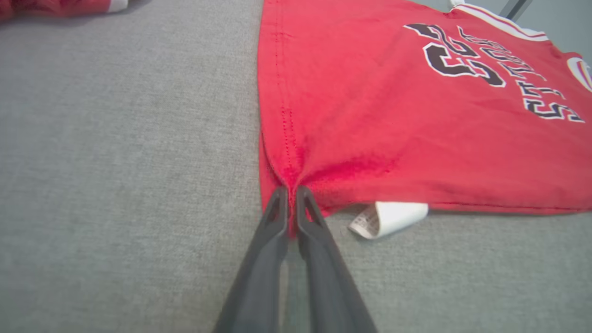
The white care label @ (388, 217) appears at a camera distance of 10 cm.
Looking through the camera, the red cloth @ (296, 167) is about 11 cm away.
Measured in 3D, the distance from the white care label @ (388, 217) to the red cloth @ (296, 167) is 5 cm.
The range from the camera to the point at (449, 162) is 13 cm.
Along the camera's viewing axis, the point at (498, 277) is 11 cm out.
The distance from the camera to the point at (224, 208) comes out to 10 cm.
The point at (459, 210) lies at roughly 12 cm from the camera.
